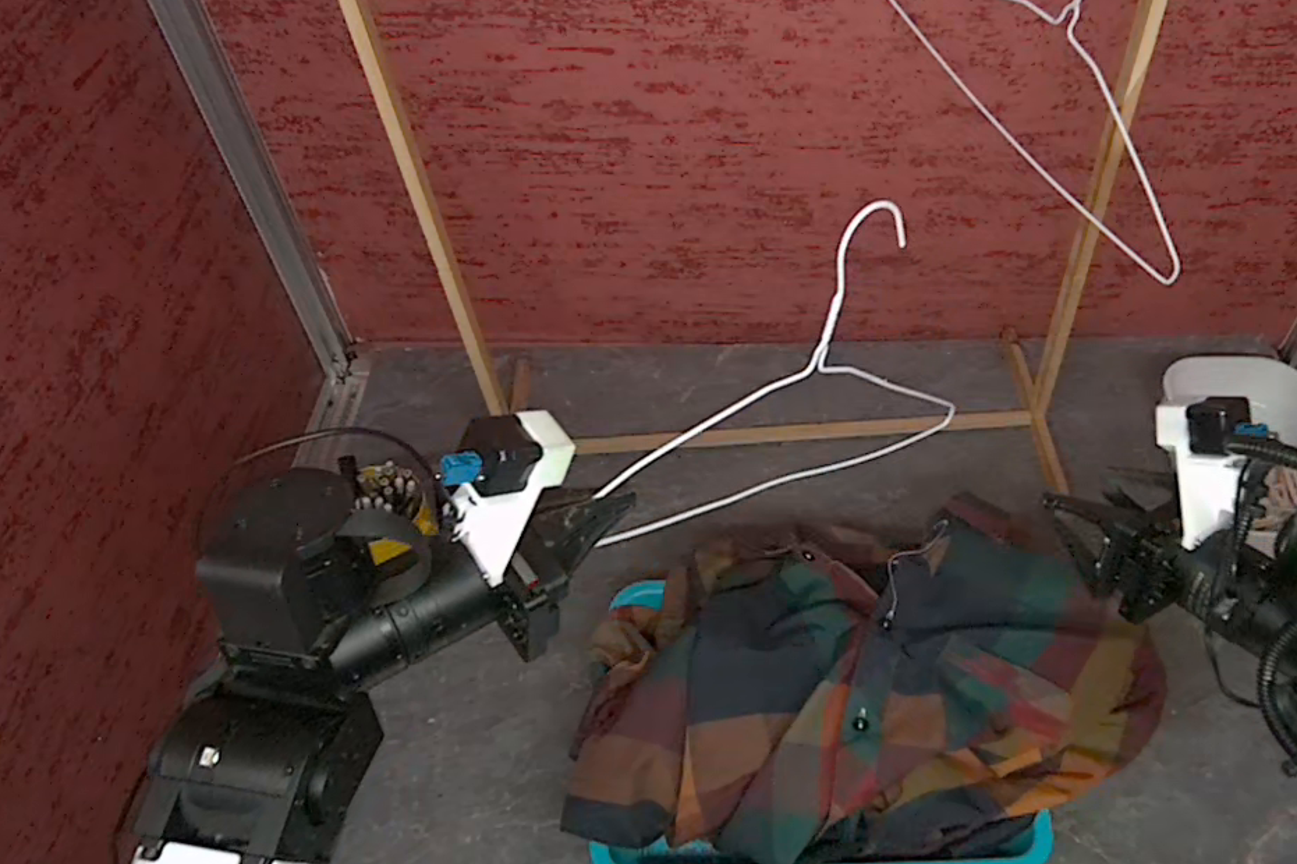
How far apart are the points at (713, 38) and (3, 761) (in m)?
0.822
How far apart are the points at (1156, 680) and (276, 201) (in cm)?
99.1
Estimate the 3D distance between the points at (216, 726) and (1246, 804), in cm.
82.0
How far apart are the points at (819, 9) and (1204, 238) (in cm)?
51.7
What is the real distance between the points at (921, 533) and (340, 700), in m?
0.472
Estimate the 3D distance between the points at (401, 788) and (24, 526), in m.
0.363
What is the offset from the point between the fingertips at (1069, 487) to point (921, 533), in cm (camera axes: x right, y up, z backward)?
-9.2, -4.1, -9.7
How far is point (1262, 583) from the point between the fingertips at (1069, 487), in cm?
15.2
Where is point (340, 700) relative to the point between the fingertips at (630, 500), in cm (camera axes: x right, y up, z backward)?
-11.9, -8.8, 13.3
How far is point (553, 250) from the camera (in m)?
1.151
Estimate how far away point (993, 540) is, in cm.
79.2
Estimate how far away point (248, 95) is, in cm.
100.5
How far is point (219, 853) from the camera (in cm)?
43.0
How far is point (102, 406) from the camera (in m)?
0.842
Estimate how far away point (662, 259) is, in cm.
116.2
